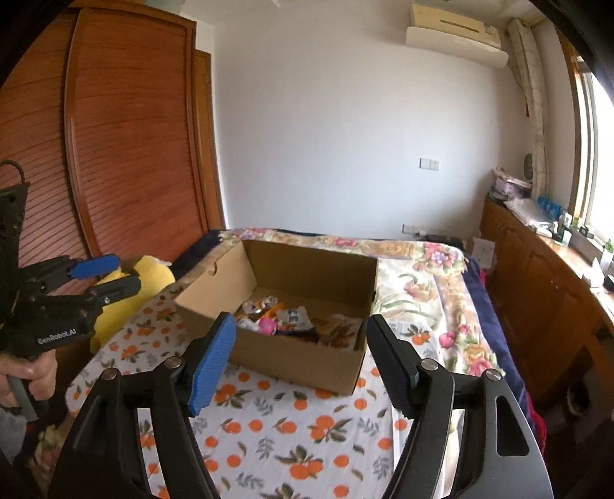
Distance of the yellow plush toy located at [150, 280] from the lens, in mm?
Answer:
Approximately 655 millimetres
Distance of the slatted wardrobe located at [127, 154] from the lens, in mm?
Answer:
Approximately 695 millimetres
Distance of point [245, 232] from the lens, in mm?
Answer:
Approximately 1425 millimetres
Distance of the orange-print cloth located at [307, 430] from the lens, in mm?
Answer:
Approximately 269 millimetres
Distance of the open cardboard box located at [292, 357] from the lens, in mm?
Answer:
Approximately 297 millimetres
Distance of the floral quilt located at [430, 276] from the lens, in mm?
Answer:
Approximately 1006 millimetres
